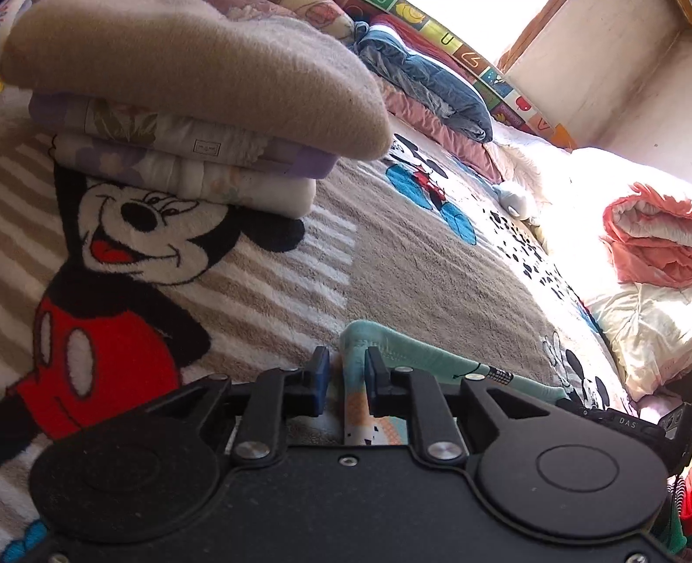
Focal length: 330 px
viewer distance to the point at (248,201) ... 22 cm
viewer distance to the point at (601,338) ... 63 cm
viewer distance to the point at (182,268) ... 17 cm
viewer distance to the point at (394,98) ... 88 cm
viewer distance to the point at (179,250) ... 18 cm
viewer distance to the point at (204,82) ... 13 cm
